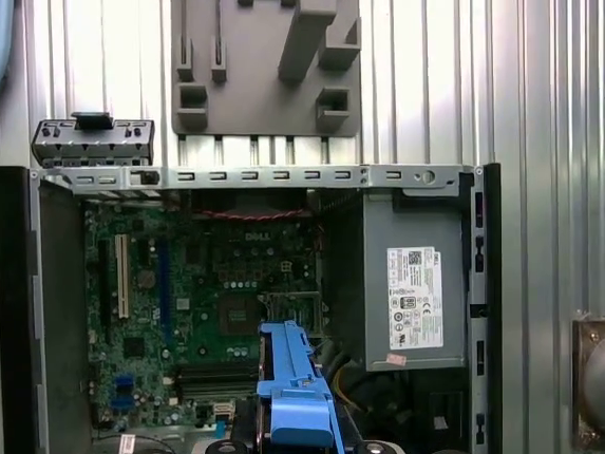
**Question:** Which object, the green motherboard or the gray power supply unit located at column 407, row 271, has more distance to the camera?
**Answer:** the green motherboard

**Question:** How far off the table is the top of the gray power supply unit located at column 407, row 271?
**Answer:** about 175mm

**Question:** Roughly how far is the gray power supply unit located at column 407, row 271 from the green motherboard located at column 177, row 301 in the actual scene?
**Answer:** about 238mm

